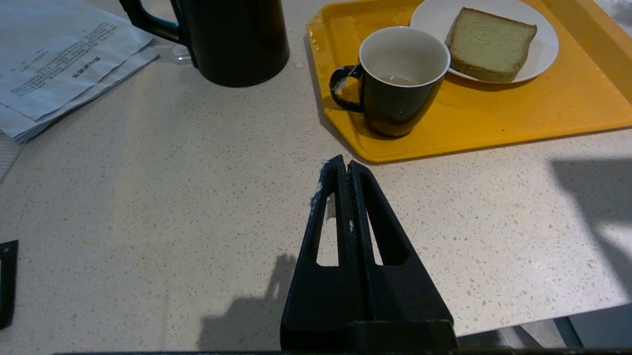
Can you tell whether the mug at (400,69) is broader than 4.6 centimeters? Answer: Yep.
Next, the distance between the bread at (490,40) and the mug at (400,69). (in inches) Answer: approx 6.7 inches
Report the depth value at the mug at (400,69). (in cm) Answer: Approximately 37.5 centimeters.
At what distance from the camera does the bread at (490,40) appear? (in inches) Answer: 17.4 inches.
